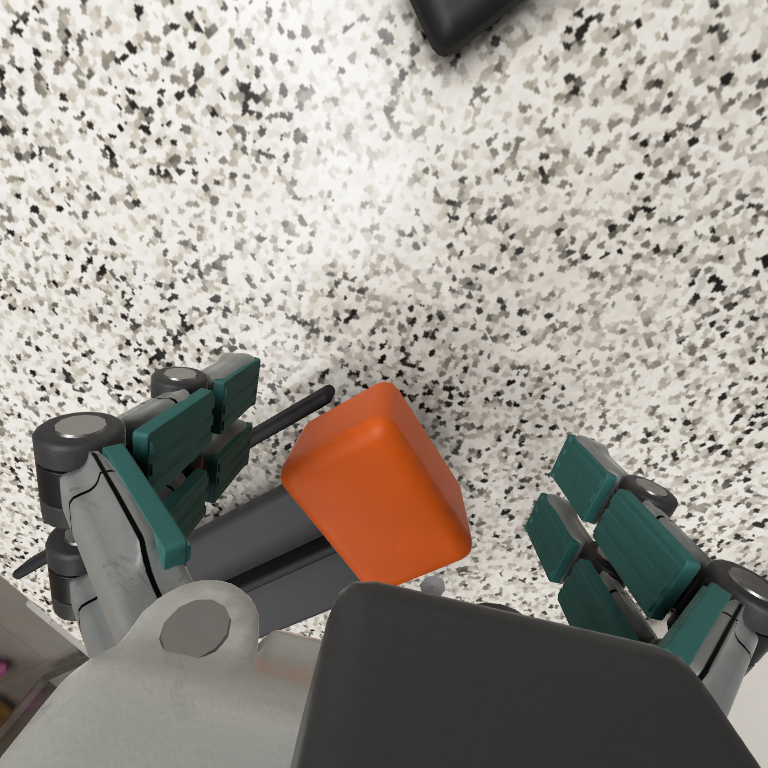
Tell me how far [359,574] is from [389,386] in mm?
82

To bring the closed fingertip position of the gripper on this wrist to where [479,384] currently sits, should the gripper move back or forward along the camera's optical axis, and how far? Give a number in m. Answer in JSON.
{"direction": "forward", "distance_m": 0.075}

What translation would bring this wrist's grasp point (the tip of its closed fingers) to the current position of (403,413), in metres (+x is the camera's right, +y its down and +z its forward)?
(0.001, -0.013, 0.008)

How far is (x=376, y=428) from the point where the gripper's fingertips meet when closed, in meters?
0.02

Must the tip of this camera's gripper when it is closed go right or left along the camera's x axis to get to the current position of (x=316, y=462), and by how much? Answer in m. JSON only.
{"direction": "left", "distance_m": 0.033}

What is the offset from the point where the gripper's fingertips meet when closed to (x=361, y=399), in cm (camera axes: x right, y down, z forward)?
(-1.7, -1.9, 1.4)

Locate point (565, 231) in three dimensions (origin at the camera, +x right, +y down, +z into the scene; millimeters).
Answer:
(95, -79, 190)

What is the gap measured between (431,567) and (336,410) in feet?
0.26

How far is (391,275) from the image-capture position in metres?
0.20

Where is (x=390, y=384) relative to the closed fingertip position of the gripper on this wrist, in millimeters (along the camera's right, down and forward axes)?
(-4, -26, 21)

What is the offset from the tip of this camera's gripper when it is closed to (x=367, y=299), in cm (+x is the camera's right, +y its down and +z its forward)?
(-1.6, -7.4, 6.1)

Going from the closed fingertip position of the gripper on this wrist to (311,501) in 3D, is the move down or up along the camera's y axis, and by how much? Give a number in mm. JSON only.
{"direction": "down", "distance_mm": 20}

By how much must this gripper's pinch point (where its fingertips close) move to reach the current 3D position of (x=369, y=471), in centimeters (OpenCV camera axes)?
(-1.2, 0.7, -1.0)

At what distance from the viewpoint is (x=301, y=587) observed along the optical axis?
0.25 metres

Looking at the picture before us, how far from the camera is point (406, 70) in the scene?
0.561 ft

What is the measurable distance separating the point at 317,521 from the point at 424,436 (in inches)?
2.34

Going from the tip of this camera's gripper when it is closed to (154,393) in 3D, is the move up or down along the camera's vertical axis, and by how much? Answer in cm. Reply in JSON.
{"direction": "up", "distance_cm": 2.3}

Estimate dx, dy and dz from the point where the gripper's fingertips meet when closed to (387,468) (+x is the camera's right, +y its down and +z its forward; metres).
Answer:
(-0.006, 0.006, -0.011)

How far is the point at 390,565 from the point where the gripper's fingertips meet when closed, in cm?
5.0

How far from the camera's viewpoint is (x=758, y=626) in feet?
0.24
